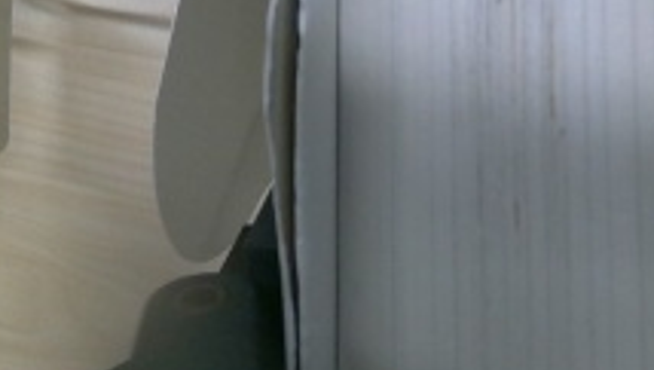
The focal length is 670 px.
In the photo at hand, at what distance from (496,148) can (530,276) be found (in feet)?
0.043

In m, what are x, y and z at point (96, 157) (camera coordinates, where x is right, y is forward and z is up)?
(-0.095, 0.291, 0.012)

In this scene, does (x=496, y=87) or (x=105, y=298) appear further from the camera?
(x=105, y=298)

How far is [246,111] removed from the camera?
0.558 ft

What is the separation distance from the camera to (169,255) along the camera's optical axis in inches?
11.21

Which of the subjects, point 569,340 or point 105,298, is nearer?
point 569,340

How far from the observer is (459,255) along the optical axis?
0.215 feet

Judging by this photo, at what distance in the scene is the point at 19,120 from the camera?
297 millimetres

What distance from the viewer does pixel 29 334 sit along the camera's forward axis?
0.963 ft

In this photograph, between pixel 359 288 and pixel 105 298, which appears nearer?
pixel 359 288

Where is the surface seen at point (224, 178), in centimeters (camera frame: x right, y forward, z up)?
(-2.4, 16.6, 0.2)

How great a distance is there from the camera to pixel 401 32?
6.6cm

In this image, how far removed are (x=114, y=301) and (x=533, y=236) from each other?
0.251 m

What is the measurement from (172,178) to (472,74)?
0.285 feet

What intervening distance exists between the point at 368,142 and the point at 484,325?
0.022 metres

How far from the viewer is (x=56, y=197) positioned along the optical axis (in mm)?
293

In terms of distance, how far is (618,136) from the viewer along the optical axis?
62 millimetres

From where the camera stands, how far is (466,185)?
0.065 m

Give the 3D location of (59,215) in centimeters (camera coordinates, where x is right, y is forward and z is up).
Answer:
(-10.9, 29.3, -1.2)

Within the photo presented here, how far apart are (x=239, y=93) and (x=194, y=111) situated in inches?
0.90
